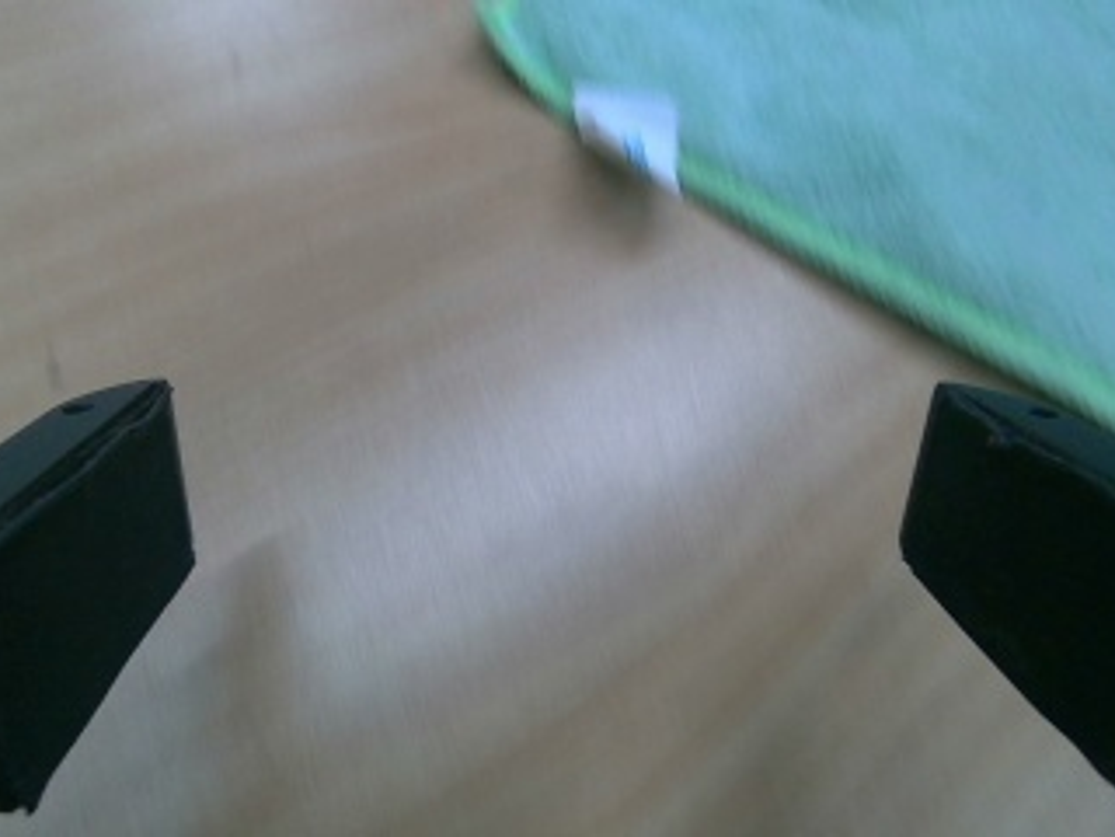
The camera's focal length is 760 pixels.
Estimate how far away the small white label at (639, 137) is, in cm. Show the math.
Real size ≈ 2.0 cm
Opposite edges: (583, 137), (677, 137)
Size in the image = 677 − 583 = 94 px
Distance = focal length × real size ÷ size in the image = 760 × 2.0 ÷ 94 = 16.2 cm
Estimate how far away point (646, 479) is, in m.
0.125
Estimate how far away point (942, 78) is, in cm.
17.3
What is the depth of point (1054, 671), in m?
0.070
